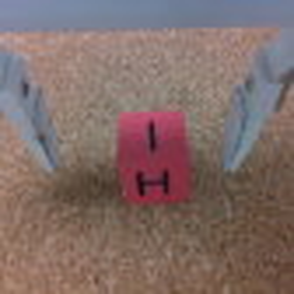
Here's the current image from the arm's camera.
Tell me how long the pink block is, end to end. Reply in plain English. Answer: The object referred to as the pink block is roughly 4.4 cm long.
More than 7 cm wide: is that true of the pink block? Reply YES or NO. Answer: NO
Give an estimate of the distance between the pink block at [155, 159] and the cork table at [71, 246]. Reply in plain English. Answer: The cork table lies at a distance from the pink block of about 6.6 cm.
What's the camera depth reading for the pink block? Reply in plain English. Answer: The depth at the pink block is 16.2 cm.
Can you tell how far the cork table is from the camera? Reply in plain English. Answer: The distance between the lens and the cork table is 18.6 cm.
